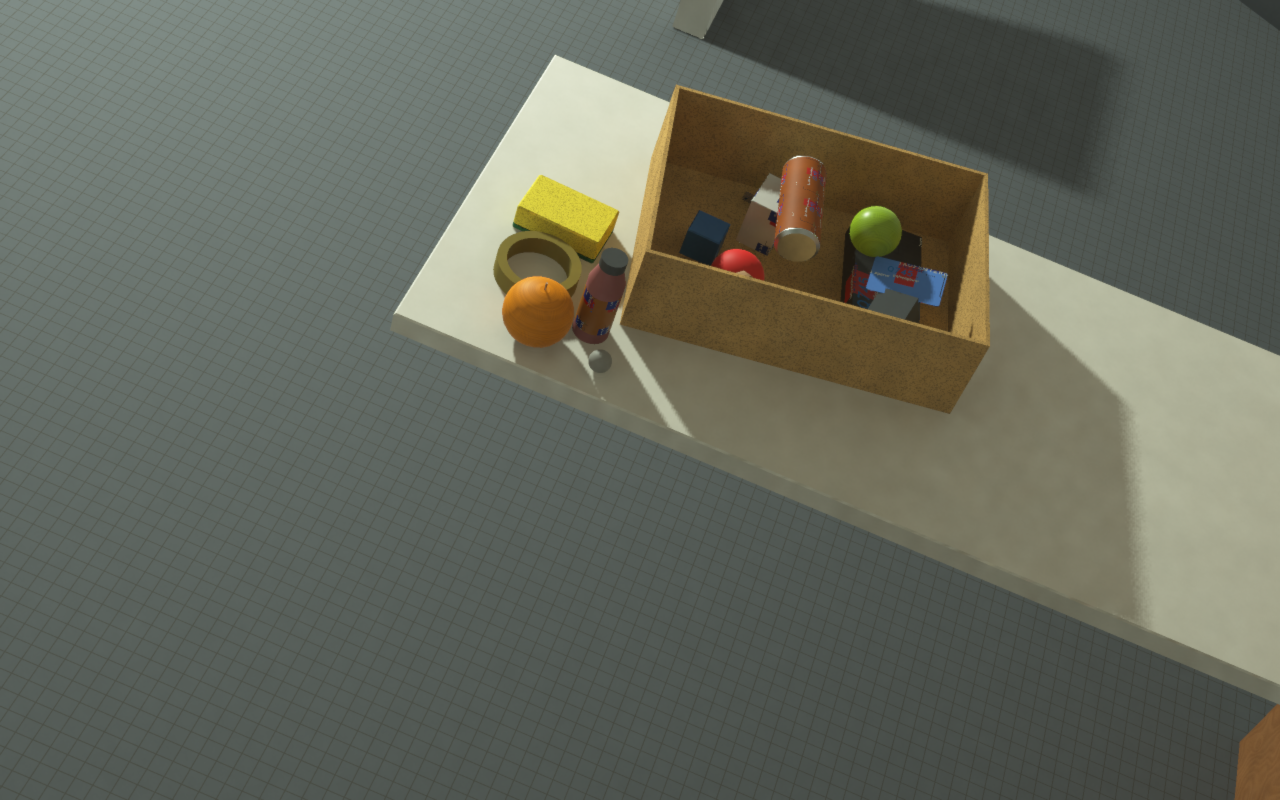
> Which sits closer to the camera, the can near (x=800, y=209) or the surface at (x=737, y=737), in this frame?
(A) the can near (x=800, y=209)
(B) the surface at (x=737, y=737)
(A)
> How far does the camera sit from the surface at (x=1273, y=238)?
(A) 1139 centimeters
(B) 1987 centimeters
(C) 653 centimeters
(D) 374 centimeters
(D)
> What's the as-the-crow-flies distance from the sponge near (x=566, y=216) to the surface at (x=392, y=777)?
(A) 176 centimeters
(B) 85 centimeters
(B)
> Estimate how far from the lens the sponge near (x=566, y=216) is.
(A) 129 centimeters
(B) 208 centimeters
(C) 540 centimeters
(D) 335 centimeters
(B)
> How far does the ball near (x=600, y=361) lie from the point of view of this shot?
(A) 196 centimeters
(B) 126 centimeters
(A)
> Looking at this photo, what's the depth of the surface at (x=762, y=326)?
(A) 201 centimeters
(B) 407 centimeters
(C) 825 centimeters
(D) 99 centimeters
(A)
